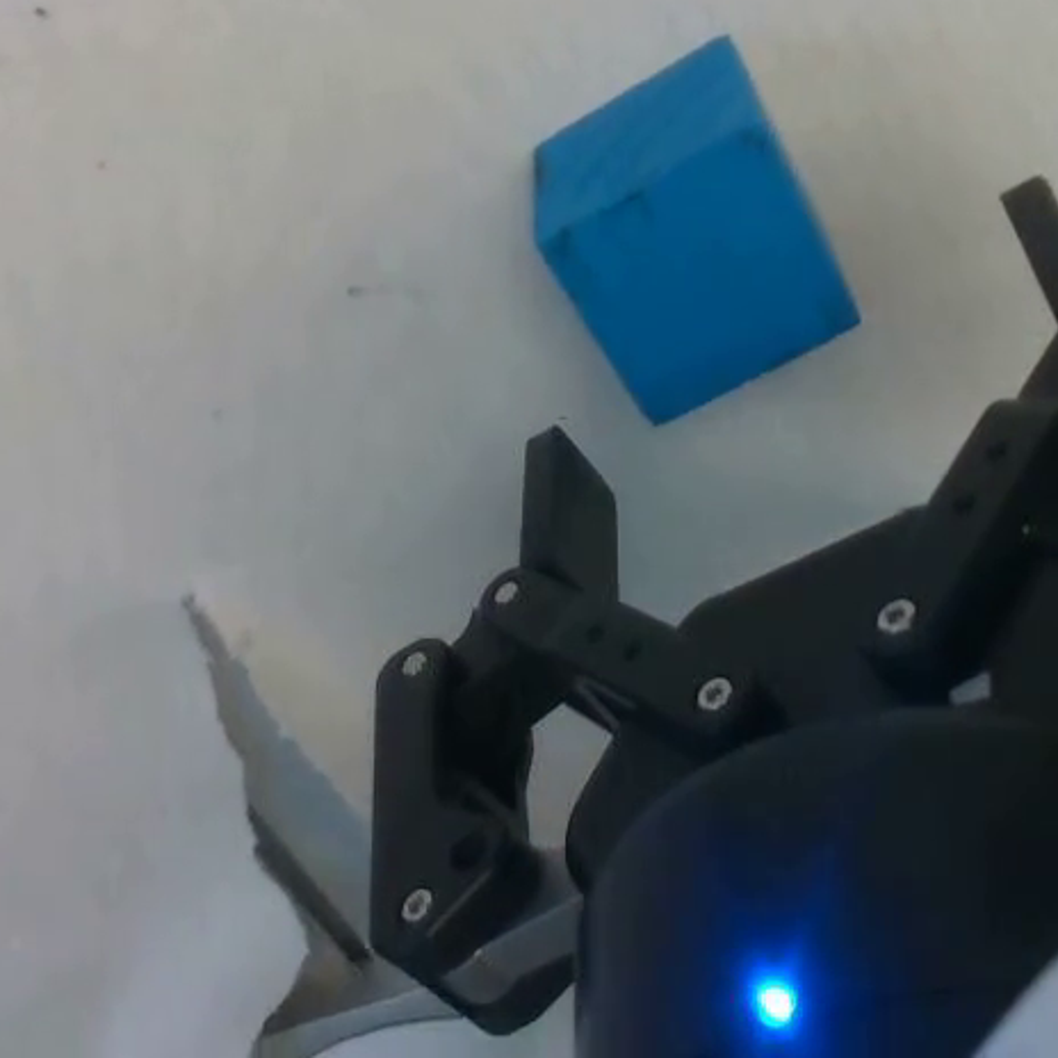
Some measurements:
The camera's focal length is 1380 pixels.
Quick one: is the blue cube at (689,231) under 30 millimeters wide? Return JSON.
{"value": false}
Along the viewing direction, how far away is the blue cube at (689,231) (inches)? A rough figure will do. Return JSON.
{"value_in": 10}
